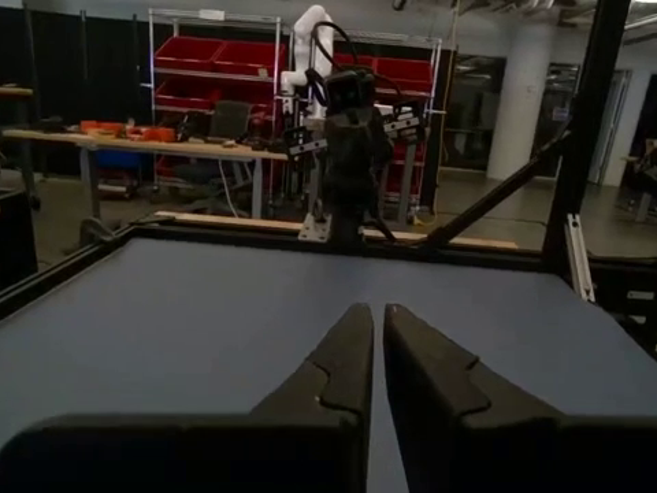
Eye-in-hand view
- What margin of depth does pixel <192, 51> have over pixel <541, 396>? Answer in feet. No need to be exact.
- 13 feet.
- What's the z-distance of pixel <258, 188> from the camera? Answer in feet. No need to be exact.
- 11 feet.
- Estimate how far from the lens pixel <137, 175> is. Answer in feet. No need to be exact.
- 15 feet.
